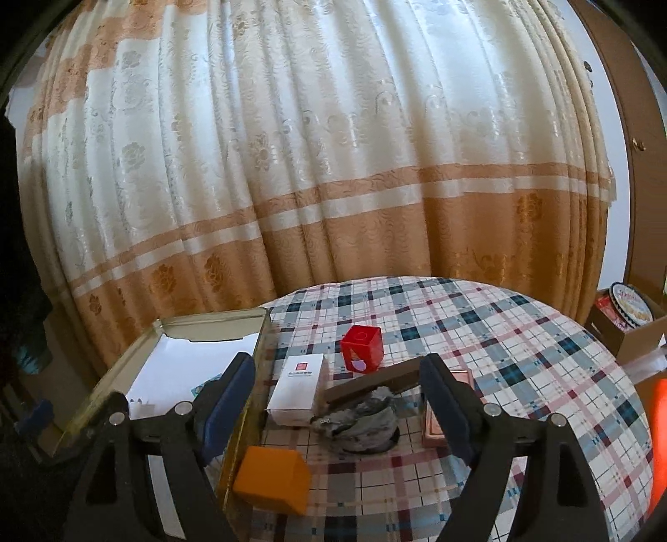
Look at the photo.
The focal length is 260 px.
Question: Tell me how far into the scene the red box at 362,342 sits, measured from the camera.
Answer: ~24.5 centimeters.

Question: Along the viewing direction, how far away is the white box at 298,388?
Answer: ~21.7 centimeters.

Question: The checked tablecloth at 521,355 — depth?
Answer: ~20.7 centimeters.

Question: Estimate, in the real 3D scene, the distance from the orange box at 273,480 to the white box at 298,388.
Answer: ~9.9 centimeters.

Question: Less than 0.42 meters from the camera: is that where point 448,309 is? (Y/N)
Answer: Y.

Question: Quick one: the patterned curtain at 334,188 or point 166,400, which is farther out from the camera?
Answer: The patterned curtain at 334,188.

